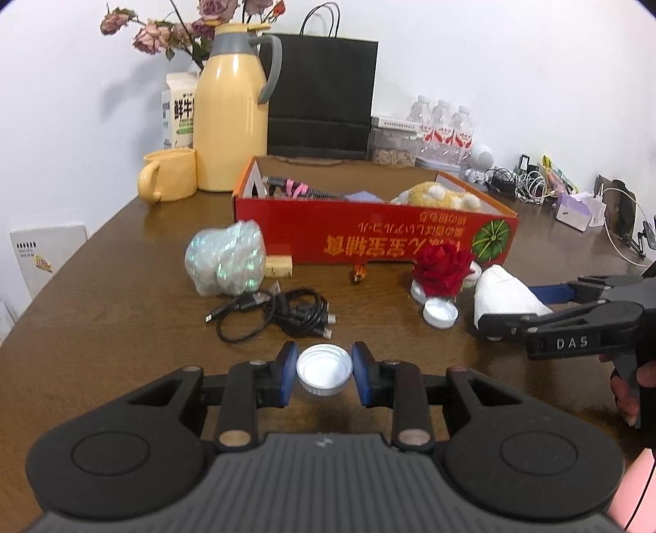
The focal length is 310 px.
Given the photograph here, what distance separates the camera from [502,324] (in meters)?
0.199

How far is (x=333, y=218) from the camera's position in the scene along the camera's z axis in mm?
283

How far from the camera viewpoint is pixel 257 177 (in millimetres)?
422

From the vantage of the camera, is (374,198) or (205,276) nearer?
(205,276)

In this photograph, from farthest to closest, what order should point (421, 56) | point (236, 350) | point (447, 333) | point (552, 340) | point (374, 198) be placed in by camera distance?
1. point (421, 56)
2. point (374, 198)
3. point (447, 333)
4. point (236, 350)
5. point (552, 340)

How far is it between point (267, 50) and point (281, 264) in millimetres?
519

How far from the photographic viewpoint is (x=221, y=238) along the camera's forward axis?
228 millimetres

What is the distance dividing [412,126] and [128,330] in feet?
2.051

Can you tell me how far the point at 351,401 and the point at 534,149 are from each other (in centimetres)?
103.2

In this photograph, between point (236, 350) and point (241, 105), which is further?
point (241, 105)

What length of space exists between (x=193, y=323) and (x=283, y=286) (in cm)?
8.9

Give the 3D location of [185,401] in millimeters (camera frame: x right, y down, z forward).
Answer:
(-39, 35, 73)

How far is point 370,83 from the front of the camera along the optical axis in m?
0.560

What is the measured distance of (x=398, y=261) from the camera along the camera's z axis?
33.0 centimetres

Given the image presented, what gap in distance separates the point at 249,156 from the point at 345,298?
0.353m

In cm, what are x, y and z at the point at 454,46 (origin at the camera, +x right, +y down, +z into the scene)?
(35.2, -62.1, 60.8)

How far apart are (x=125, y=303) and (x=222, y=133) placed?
0.346 meters

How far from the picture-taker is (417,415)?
69 millimetres

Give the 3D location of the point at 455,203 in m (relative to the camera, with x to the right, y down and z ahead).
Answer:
(0.162, -0.089, 0.354)

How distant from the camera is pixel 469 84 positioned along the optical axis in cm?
67.1

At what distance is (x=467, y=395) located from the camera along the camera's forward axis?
76mm

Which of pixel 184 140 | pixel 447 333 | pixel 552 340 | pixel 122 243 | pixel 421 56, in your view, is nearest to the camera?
pixel 552 340

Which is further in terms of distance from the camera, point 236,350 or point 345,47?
point 345,47
